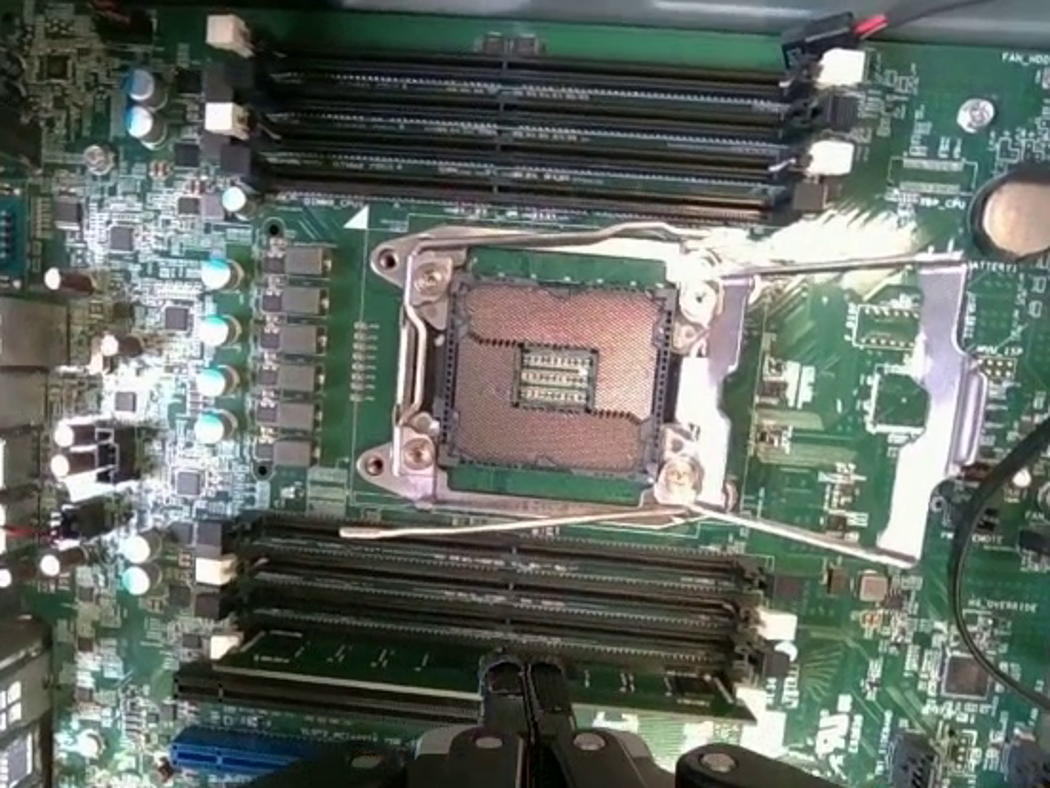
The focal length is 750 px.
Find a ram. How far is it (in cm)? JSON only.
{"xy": [358, 670], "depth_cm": 18.8}
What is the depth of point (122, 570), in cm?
21.9
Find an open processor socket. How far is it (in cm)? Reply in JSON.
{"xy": [550, 381], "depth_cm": 20.2}
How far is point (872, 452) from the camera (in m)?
0.198
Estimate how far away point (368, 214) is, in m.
0.201
